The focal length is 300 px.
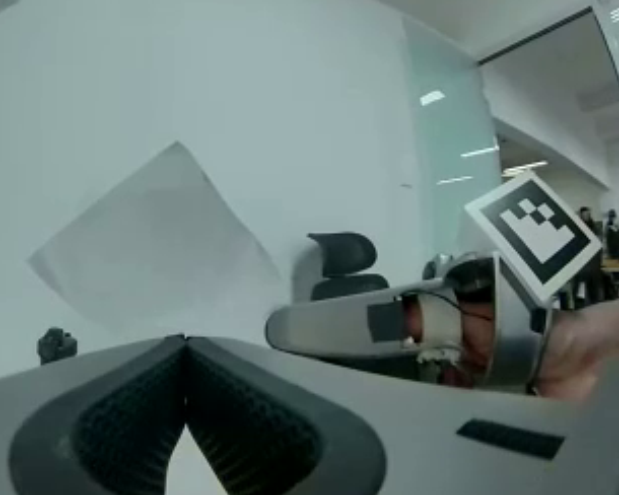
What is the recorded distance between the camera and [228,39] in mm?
1060

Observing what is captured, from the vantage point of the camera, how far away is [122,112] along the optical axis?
2.825ft

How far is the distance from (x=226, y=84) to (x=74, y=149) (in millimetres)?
643

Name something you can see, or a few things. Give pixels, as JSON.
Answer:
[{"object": "lifted sheet", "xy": [157, 240]}]

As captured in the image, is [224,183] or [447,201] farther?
[447,201]

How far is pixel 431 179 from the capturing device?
5.596 feet

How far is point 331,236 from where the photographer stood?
128.9cm

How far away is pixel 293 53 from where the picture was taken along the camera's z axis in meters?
1.228

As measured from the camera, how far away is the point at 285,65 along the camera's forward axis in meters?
1.207

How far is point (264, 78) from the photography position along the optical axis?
1.156 metres

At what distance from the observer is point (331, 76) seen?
1.340 metres

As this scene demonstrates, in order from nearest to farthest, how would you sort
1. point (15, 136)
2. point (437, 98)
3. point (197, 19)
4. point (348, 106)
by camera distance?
point (15, 136) → point (197, 19) → point (348, 106) → point (437, 98)

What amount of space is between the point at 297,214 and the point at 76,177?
0.856m

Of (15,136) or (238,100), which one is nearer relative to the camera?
(15,136)

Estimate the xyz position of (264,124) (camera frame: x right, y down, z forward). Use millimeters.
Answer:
(-157, -486, 1164)

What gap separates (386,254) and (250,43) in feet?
3.705

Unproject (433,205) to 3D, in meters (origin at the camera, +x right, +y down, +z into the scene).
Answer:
(0.666, -0.204, 1.716)

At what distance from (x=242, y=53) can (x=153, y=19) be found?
0.400 metres
